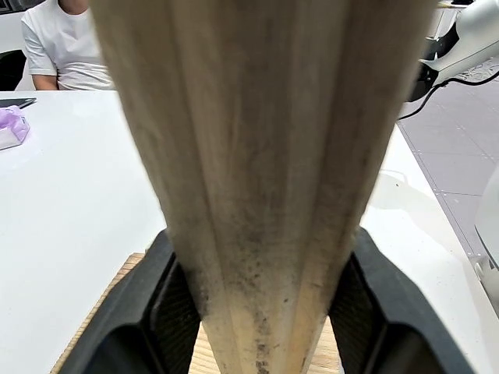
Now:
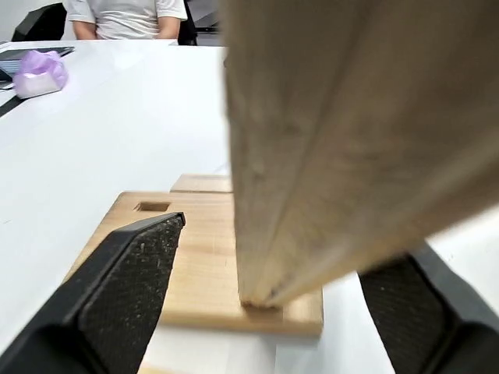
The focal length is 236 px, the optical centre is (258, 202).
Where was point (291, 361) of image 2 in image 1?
out of view
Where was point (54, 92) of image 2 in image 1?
[13, 146]
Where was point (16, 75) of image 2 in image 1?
out of view
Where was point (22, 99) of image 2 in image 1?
out of view
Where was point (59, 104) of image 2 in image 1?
[19, 160]
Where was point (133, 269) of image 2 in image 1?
on the gripper
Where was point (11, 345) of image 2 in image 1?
on the gripper
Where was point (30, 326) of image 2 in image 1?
on the gripper
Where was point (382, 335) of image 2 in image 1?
on the gripper
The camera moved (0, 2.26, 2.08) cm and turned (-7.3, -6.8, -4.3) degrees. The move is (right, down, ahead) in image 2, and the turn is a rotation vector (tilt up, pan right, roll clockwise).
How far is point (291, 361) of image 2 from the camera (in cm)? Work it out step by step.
Same point in image 1: out of view, so can't triangulate
Depth by eye ≈ 18.1 cm
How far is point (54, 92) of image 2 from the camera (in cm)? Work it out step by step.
Same point in image 1: (13, 146)
Lens distortion: small
Corrected for the turn = (13, 146) rotated by (7.3, 6.8, 4.3) degrees = (62, 105)
Parallax in y = 105 - 92 = 13 px
Pixels from centre = 105 - 202 = -97 px
Depth = (focal length × move down - pixels from centre × move ahead) / parallax = (236 × 2.26 - (-97) × 2.08) / 13 = (533.36 - (-201.76)) / 13 = 735.12 / 13 = 56.5 cm
